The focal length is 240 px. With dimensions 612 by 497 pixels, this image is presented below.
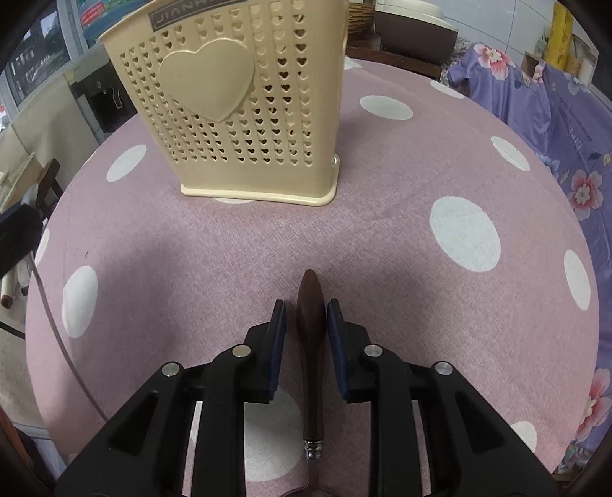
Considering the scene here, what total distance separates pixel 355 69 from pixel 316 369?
17.39 inches

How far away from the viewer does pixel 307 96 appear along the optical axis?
0.315 feet

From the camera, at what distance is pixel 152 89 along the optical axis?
0.09 m

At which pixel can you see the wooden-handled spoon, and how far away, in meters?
[311,333], 0.112 meters

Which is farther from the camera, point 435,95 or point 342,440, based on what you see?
point 435,95

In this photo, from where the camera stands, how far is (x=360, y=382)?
6.7 cm

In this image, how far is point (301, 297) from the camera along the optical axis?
12.4 centimetres

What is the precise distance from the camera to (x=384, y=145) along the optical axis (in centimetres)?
20.3

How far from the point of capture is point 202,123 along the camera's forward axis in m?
0.12

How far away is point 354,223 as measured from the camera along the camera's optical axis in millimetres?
159

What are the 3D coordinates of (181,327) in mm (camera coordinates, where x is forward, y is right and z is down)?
(127, -78, 50)

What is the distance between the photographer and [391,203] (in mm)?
167

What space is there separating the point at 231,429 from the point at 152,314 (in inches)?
4.72

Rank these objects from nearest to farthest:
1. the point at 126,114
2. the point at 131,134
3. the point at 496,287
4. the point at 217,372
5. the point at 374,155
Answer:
the point at 217,372 < the point at 496,287 < the point at 374,155 < the point at 131,134 < the point at 126,114

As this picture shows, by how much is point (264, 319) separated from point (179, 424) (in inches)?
3.23

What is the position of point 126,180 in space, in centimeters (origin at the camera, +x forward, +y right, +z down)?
(20.7, -21.0, -7.8)

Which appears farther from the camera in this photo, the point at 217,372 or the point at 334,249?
the point at 334,249

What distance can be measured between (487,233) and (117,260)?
12.20 inches
